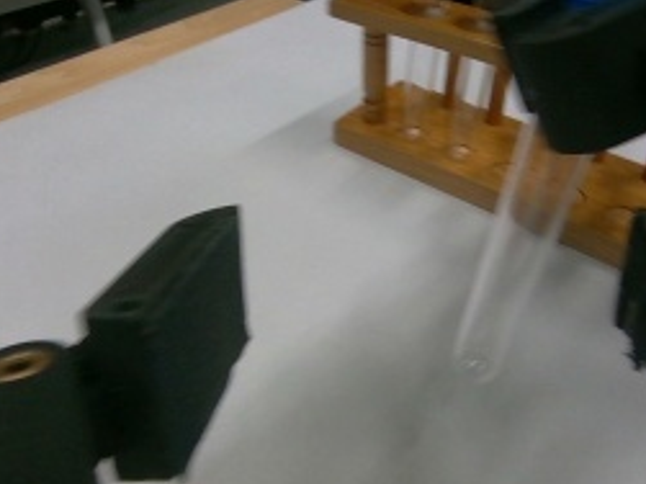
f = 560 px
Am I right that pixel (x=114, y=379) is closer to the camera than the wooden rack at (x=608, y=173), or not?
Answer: yes
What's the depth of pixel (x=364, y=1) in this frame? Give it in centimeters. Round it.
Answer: About 27cm.
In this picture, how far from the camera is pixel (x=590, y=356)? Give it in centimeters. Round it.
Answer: Estimated at 21cm.
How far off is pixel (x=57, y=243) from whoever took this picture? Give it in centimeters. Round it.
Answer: Estimated at 28cm.
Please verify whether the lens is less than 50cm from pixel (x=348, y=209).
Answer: yes
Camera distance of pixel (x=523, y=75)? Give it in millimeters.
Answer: Roughly 91mm.
